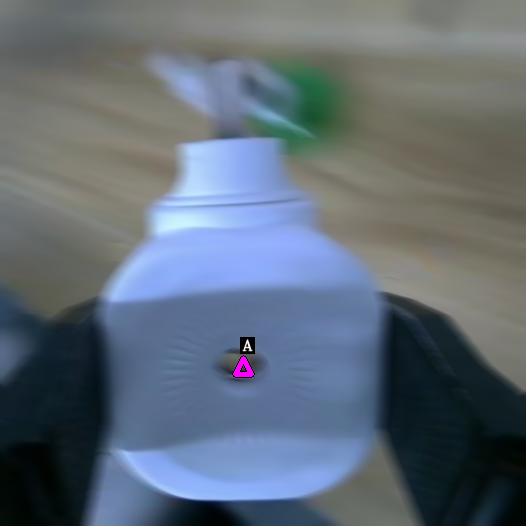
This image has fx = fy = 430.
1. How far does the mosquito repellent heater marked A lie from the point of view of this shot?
86 millimetres
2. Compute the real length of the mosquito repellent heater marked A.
86 millimetres
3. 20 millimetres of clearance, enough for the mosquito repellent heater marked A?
no
